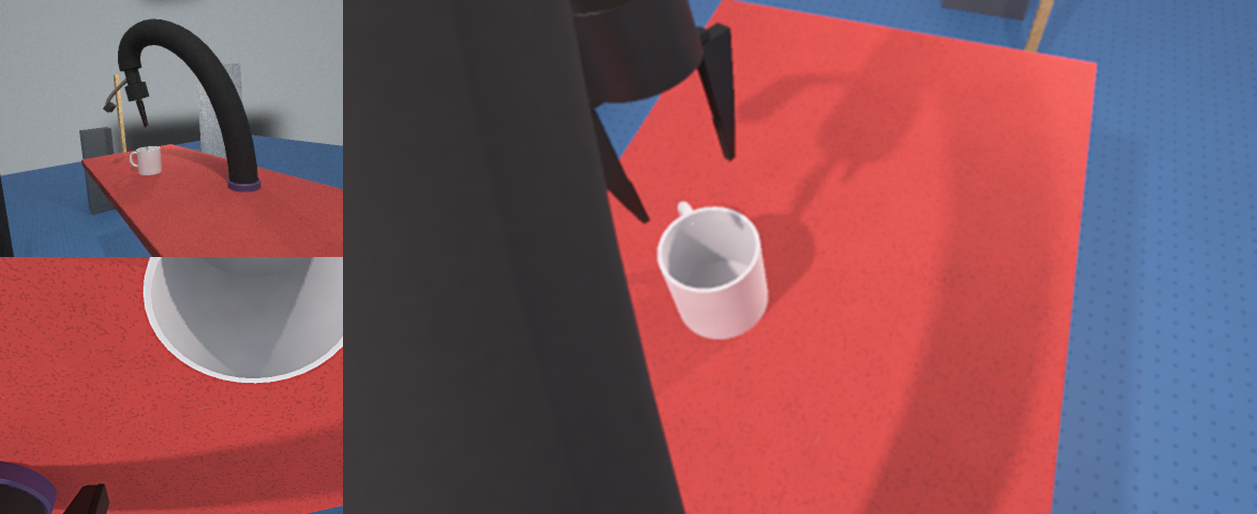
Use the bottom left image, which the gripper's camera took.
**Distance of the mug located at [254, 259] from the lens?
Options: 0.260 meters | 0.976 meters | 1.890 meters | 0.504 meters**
0.260 meters

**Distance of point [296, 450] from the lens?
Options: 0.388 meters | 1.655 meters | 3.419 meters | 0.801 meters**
0.388 meters

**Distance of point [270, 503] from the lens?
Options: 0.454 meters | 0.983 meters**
0.454 meters

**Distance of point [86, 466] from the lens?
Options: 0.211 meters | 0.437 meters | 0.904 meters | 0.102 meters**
0.437 meters

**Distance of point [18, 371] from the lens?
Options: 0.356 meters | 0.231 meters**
0.356 meters

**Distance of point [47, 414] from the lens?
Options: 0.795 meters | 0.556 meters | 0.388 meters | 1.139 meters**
0.388 meters

